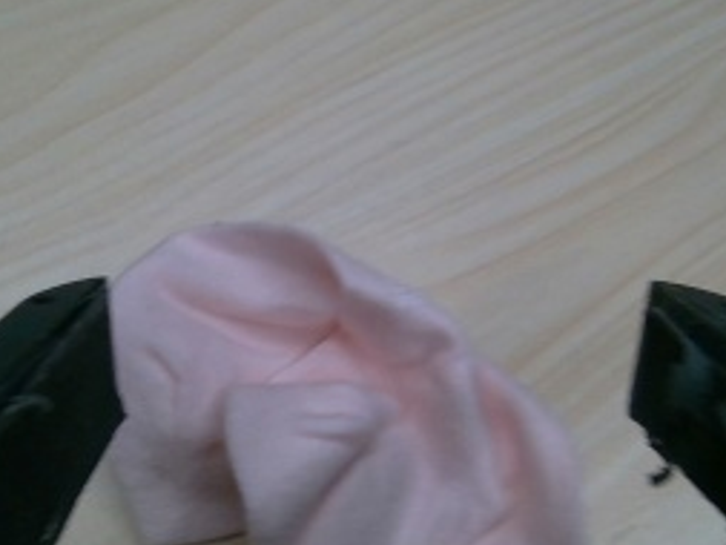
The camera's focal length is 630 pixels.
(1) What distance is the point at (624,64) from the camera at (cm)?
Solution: 22
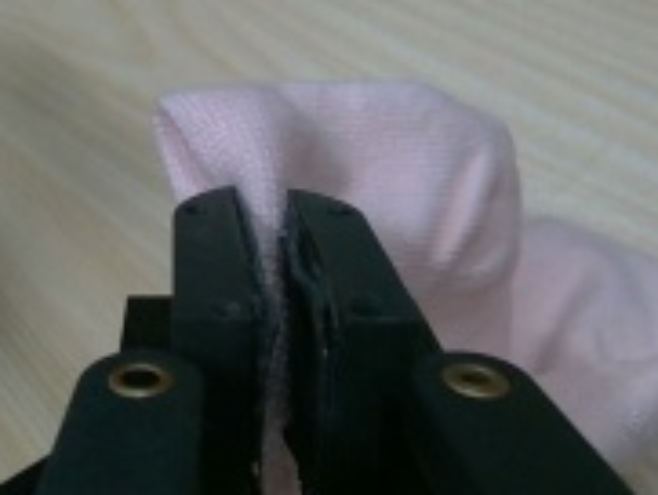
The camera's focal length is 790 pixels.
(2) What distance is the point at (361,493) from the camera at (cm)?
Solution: 8
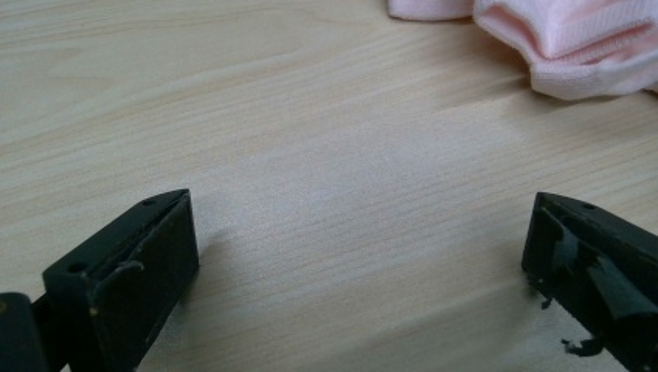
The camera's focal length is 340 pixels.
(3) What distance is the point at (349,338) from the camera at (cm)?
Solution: 9
